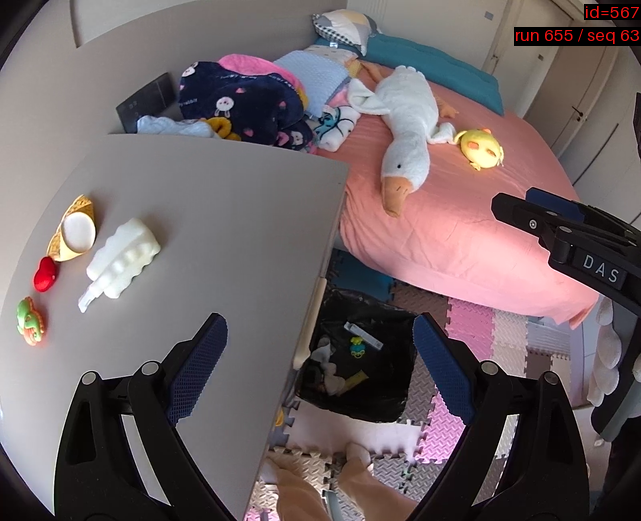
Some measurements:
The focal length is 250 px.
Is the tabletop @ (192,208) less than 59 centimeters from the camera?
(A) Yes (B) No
(A) Yes
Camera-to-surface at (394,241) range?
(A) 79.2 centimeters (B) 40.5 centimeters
(A) 79.2 centimeters
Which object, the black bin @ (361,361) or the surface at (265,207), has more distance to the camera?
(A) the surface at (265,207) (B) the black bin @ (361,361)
(B) the black bin @ (361,361)
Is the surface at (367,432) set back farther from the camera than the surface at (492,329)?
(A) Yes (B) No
(B) No
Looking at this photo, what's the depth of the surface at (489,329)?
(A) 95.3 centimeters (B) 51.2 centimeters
(A) 95.3 centimeters
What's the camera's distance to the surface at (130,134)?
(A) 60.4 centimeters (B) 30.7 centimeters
(B) 30.7 centimeters
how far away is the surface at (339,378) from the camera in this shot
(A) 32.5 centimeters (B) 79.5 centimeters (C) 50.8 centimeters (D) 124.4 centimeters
(B) 79.5 centimeters
